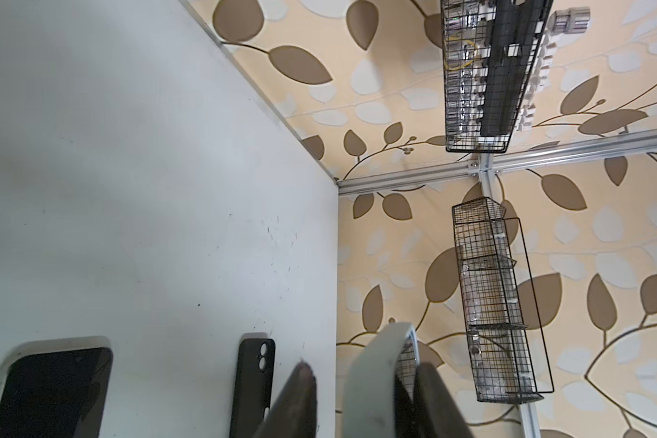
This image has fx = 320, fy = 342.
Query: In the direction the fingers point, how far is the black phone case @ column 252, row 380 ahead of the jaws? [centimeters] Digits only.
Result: 24.2
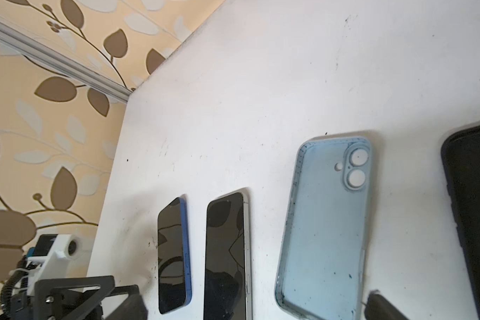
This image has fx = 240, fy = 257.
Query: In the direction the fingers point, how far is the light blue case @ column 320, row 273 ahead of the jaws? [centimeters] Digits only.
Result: 8.5
